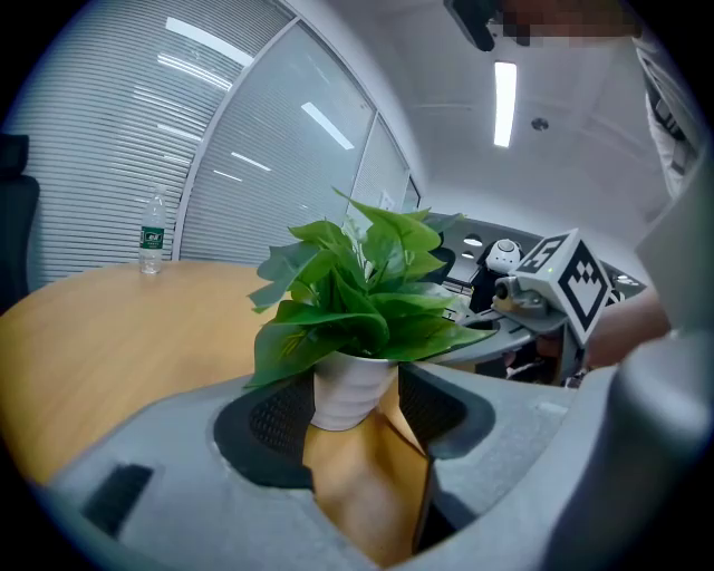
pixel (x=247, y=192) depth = 0.70m
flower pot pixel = (x=347, y=386)
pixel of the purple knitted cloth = purple knitted cloth not found
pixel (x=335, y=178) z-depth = 1.15m
